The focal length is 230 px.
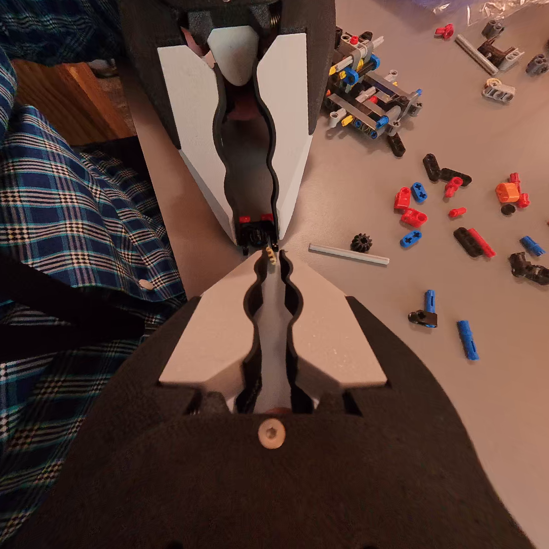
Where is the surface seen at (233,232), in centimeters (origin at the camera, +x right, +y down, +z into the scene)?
(-2.7, -2.7, 15.1)

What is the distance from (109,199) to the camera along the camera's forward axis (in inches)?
6.43

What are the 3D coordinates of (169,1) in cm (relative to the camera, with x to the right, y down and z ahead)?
(-4.4, -11.4, 9.6)

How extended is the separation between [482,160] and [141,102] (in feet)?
0.97

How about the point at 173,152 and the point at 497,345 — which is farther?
the point at 173,152

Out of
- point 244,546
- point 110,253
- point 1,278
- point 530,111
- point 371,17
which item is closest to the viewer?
point 244,546

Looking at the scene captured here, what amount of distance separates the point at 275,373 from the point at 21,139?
19.9 centimetres

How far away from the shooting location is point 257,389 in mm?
139

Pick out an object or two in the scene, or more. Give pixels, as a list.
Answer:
- tan gear (270, 254)

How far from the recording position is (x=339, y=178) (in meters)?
0.18

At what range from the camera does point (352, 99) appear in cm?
19.2

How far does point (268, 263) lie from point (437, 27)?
30.5 cm

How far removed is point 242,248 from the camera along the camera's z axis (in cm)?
16.3

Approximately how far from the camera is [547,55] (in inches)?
8.70

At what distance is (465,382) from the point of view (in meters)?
0.14

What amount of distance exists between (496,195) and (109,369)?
299 millimetres

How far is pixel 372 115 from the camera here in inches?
7.50

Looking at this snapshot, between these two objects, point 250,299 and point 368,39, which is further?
point 368,39
